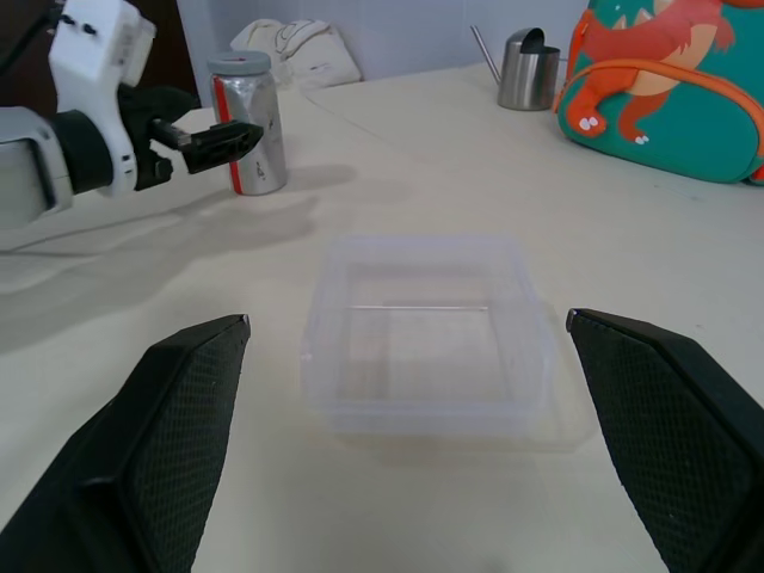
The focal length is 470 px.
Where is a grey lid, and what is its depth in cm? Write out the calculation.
Position in the image: (229, 62)
Opposite edges: (208, 63), (270, 63)
Size in the image = 270 - 208 = 62 px
Physical size: about 5.0 cm
Distance from the camera = focal length * physical size / size in the image = 470 * 5.0 / 62 = 37.9 cm
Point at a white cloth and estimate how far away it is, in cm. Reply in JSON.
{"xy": [308, 54], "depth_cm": 116.0}
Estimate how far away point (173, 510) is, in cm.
6.5
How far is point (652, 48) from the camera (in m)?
0.46
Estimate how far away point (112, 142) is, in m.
0.31
